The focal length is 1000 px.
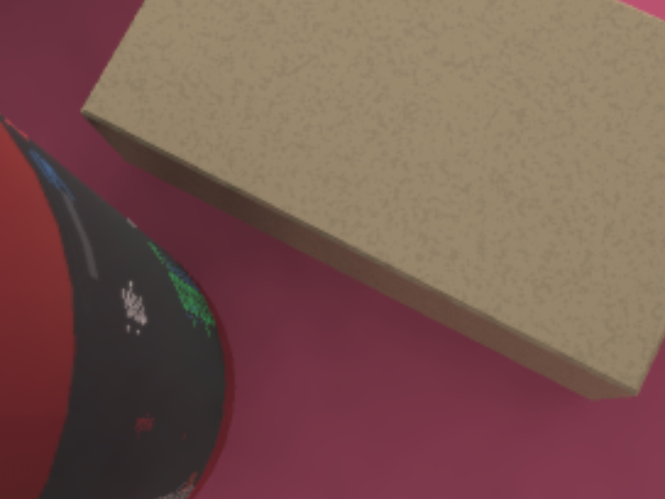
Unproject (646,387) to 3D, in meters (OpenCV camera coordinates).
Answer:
(0.064, 0.028, 0.207)

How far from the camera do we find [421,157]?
0.584 ft

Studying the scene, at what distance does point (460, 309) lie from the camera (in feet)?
0.581

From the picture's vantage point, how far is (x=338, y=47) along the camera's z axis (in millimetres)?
182

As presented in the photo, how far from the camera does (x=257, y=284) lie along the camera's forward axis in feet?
0.698

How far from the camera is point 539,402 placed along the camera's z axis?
0.207 meters

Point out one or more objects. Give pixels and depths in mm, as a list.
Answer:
- box [436, 116]: 179 mm

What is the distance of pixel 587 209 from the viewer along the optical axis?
0.175 meters

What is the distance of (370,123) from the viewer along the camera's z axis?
179mm

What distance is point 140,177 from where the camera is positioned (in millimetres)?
218
